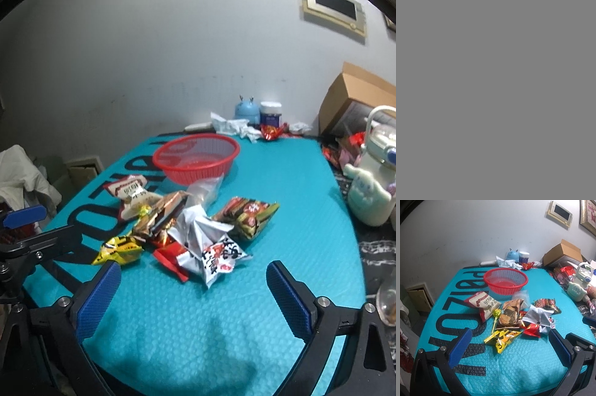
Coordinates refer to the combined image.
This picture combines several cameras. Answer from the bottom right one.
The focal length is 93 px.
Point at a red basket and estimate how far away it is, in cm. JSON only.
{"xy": [505, 281], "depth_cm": 43.9}
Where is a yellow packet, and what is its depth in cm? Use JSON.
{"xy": [501, 338], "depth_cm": 19.1}
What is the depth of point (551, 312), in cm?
23.4
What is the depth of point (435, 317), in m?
0.240
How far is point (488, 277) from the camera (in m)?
0.387
